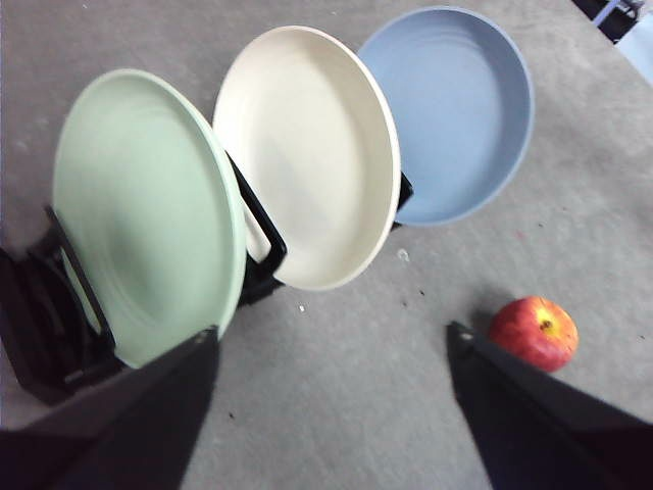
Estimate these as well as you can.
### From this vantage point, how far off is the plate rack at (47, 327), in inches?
Approximately 13.5 in.

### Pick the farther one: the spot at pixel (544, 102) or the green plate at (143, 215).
The spot at pixel (544, 102) is further.

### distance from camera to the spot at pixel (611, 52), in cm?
Roughly 78.5 cm.

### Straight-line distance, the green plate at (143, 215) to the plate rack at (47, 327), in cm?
Just about 10.8 cm.

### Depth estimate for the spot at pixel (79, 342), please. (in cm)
Roughly 34.6 cm from the viewpoint.

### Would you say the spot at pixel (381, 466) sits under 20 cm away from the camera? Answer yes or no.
no

